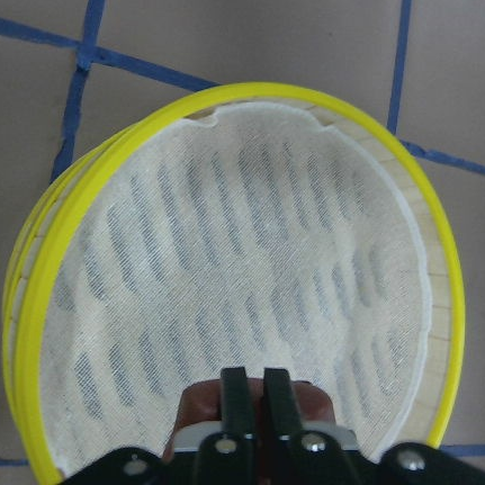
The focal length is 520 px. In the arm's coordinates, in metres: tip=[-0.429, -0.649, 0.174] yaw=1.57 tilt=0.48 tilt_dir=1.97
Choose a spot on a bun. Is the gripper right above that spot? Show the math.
Bun: at (201, 404)
Spot straight below the gripper: (156, 353)
Error right in the image ≈ -0.016 m, ignoring height (the point only appears right of the landing spot because of the viewpoint)
Error up in the image ≈ 0.002 m
Image right, in the arm's axes = (cos(yaw), sin(yaw)) = (cos(1.57), sin(1.57)) = (0.001, 1.000)
Image up, in the arm's axes = (-sin(yaw), cos(yaw)) = (-1.000, 0.001)
Move = error right × image right + error up × image up = -0.016 × (0.001, 1.000) + 0.002 × (-1.000, 0.001) = (-0.002, -0.016) m
New position = tip + move = (-0.429, -0.649) + (-0.002, -0.016) = (-0.431, -0.665) m
Distance to move = √((-0.002)² + (-0.016)²) = 0.016 m
Lined up (within 0.02 m)? 0.016 < 0.02, so yes
